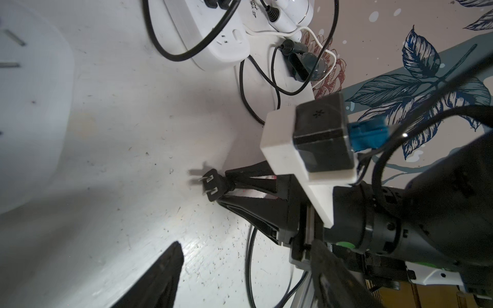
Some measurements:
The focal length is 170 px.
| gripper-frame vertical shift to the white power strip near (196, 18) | 0.120 m up |
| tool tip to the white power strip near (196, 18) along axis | 0.150 m |
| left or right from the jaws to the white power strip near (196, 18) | left |
